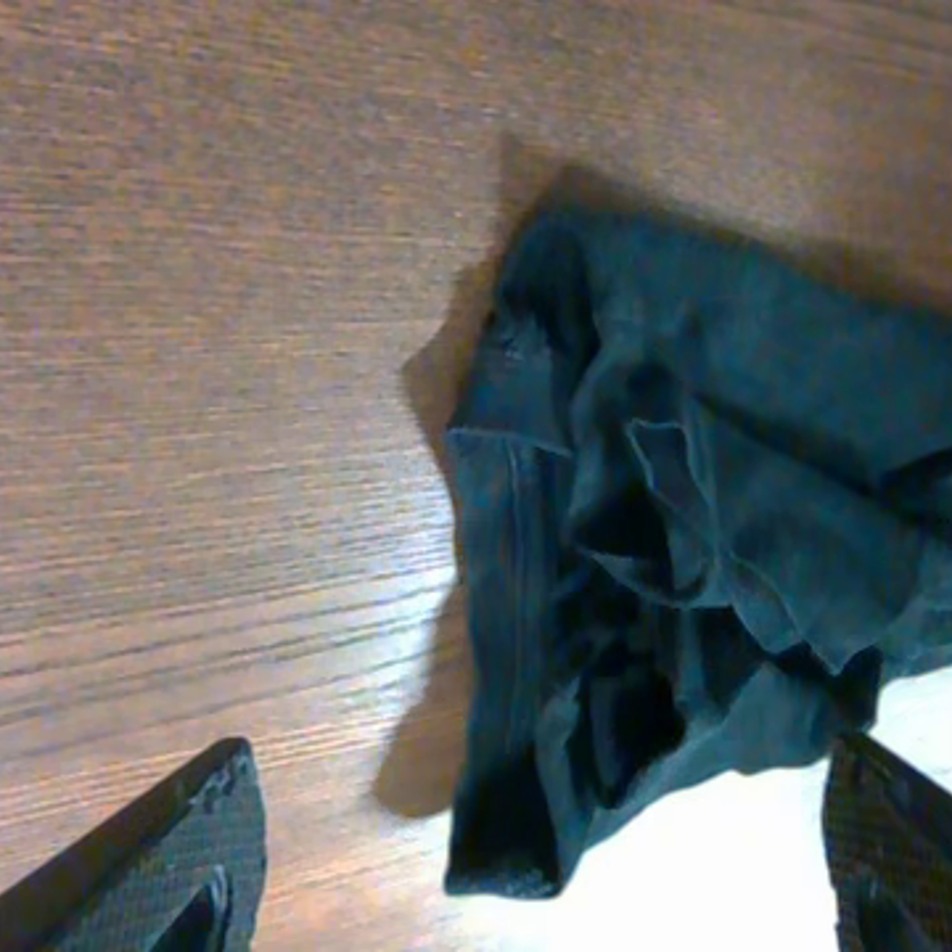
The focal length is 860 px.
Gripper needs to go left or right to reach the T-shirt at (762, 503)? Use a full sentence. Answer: In the photo, the T-shirt at (762, 503) is found to the right of the gripper.
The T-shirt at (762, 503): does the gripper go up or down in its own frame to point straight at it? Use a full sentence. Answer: In gripper coordinates, the vertical direction toward the T-shirt at (762, 503) is down.
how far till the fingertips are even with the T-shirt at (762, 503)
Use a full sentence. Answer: For the fingertips to be even with the T-shirt at (762, 503), the arm must advance 0.132 meters.
